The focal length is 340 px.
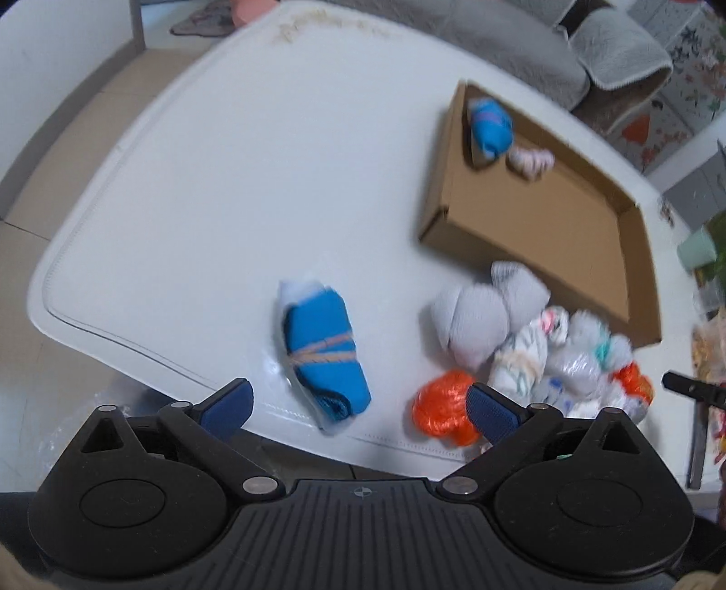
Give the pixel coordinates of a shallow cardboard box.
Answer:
(439,191)

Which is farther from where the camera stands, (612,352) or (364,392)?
(612,352)

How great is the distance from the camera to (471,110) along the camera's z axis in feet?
1.02

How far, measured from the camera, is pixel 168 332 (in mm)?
193

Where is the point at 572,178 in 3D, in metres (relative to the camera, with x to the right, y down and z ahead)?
(0.285, -0.149, 0.364)

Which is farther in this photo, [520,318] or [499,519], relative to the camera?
[520,318]

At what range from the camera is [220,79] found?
27.7cm

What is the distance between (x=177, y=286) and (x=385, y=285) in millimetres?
151

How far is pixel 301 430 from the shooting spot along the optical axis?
0.642 feet

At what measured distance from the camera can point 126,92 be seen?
0.78 meters

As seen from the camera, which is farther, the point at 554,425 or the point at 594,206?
the point at 594,206

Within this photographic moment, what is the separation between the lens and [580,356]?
0.22 m

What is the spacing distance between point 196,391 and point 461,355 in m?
0.18

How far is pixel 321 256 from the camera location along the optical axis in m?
0.24

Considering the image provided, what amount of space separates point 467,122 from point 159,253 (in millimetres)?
333

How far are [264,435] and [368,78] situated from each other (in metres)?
0.37

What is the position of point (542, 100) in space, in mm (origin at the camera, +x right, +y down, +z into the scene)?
(315, -331, 447)

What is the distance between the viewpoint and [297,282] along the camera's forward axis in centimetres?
22.6
